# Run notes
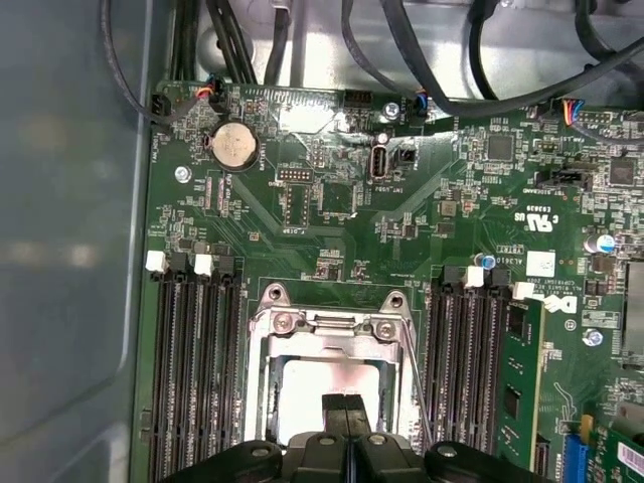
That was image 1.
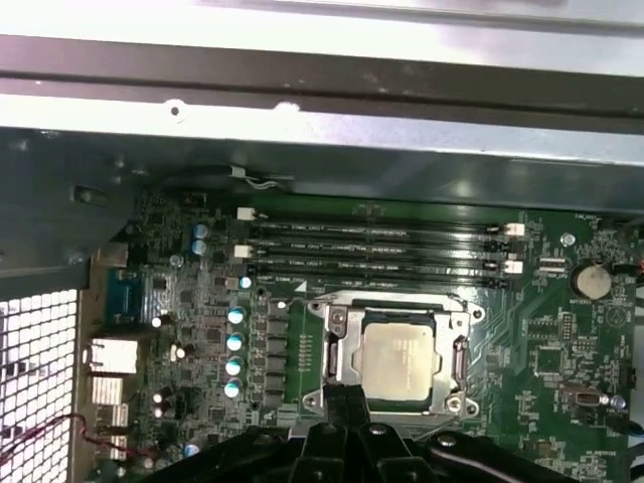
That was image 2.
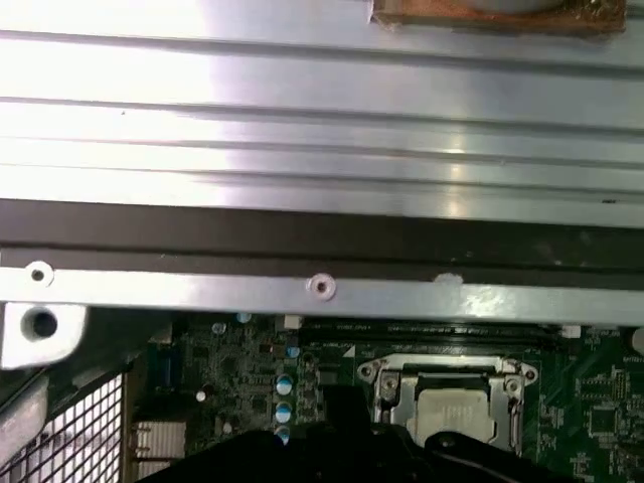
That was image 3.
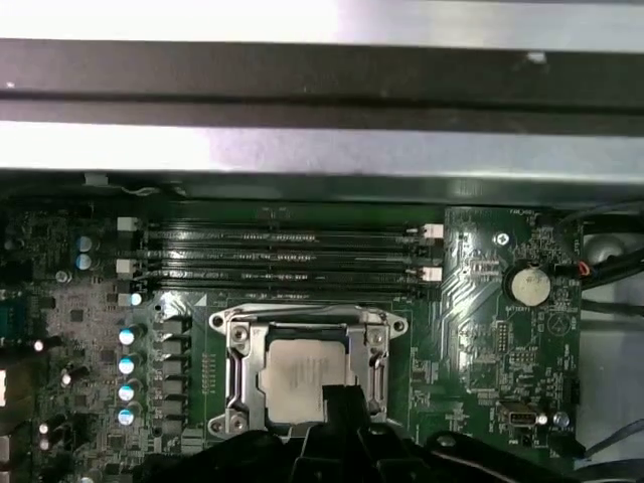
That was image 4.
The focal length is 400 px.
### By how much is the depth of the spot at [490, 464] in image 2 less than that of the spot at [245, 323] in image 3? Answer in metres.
0.120 metres

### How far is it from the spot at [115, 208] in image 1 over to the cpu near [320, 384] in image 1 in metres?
0.115 metres

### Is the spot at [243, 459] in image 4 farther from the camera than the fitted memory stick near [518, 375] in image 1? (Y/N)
N

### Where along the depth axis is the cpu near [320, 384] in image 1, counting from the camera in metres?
0.176 metres

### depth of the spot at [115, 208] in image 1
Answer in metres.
0.164 metres

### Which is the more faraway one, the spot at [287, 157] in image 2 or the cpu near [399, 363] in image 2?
The cpu near [399, 363] in image 2

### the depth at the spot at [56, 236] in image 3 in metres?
0.069 metres

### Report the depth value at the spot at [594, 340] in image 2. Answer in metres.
0.234 metres

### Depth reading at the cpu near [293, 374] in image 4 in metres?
0.200 metres

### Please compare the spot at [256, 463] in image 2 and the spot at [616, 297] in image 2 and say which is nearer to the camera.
The spot at [256, 463] in image 2

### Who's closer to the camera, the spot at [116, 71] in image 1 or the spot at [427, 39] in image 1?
The spot at [116, 71] in image 1

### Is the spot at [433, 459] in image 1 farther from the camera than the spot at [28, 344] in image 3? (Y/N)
Y

